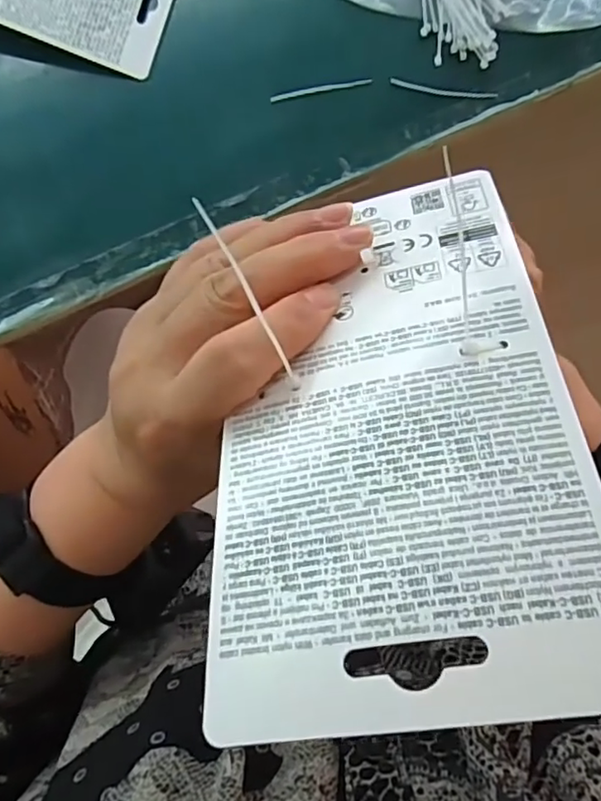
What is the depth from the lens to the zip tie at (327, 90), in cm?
38.0
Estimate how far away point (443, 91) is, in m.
0.38
